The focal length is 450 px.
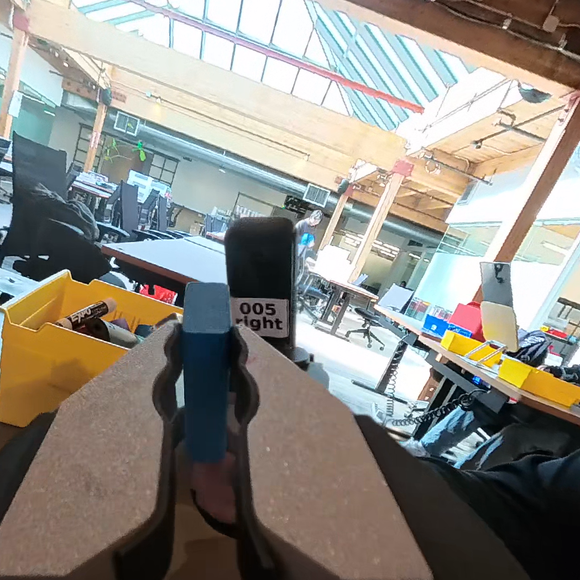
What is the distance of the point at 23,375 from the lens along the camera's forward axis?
31.6 centimetres

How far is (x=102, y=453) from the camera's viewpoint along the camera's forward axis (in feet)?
0.247

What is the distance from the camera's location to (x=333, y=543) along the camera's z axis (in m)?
0.065

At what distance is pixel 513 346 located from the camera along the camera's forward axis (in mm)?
2527

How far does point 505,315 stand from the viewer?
2545 millimetres

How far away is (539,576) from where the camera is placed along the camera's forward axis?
1.385ft

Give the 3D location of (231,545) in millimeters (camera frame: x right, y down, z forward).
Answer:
(-44, 191, 302)

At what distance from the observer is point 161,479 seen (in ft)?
0.235

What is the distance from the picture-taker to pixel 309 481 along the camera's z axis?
76 mm

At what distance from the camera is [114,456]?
0.245 feet
